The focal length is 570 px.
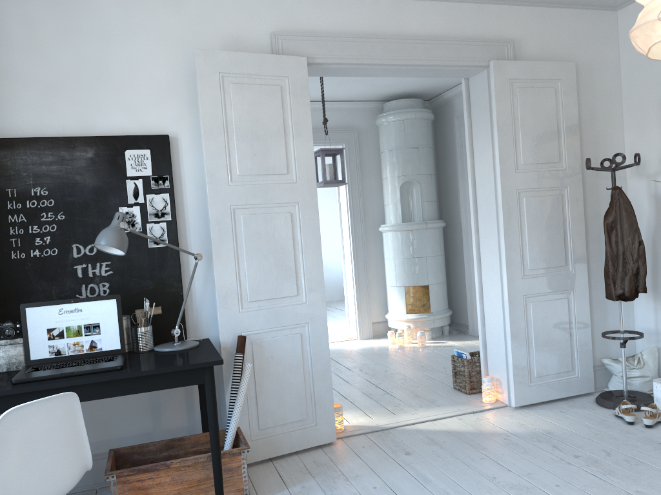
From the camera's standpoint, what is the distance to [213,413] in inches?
103

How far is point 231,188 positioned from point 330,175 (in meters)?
1.87

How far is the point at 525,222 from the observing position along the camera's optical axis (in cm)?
388

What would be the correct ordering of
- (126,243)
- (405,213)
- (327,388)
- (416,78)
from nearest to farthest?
(126,243) < (327,388) < (416,78) < (405,213)

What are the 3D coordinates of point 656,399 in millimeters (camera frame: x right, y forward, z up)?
(2072, 3641, -900)

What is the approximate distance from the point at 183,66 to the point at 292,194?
0.95 m

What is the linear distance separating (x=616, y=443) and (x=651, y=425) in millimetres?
356

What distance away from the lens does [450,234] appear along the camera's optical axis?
22.8ft

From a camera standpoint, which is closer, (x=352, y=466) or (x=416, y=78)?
(x=352, y=466)

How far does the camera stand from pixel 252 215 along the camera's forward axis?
10.7 ft

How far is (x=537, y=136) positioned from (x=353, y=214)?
309 centimetres

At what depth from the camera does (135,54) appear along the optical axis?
3.18 metres

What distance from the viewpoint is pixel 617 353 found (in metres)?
4.23

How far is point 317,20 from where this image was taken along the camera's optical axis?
3494 mm

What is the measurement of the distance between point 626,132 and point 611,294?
50.2 inches

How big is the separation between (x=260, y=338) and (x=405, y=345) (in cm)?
325

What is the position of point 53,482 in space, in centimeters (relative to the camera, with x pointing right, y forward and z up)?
(-95, 196, -77)

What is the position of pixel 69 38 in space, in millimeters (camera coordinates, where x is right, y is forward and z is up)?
(-1403, 3076, 1182)

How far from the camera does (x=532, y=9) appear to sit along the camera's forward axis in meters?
3.96

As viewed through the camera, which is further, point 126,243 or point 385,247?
point 385,247

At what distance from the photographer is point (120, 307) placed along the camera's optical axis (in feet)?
9.23

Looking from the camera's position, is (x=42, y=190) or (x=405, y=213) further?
(x=405, y=213)

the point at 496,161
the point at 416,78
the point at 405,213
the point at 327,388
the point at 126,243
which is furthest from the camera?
the point at 405,213
